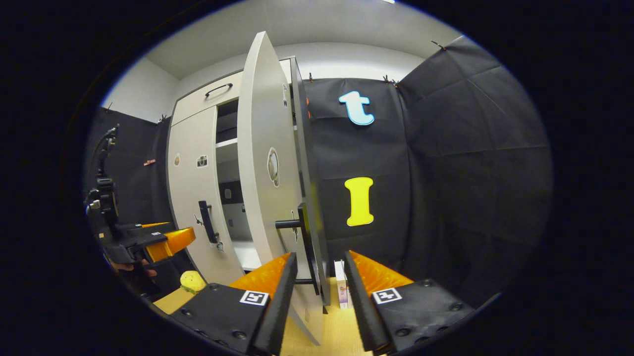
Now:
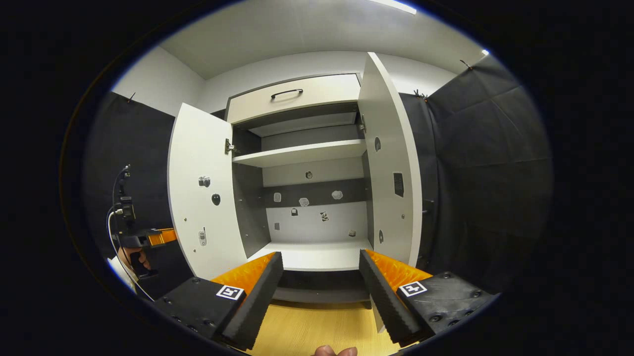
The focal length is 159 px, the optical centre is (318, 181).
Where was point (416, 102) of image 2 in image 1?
[385, 88]
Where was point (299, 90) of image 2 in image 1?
[229, 84]
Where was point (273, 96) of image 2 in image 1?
[207, 93]
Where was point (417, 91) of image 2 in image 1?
[386, 77]
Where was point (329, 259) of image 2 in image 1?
hidden
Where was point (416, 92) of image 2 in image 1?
[385, 78]
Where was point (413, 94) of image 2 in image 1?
[382, 80]
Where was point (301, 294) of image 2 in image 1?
hidden
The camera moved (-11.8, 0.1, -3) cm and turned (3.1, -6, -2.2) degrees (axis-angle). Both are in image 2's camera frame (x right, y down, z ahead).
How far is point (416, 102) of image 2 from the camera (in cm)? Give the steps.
Same point in image 1: (385, 88)
Lens distortion: too large to triangulate
Depth: about 68.0 cm
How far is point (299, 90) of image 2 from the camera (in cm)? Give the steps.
Same point in image 1: (229, 84)
Lens distortion: too large to triangulate
Depth: about 30.9 cm
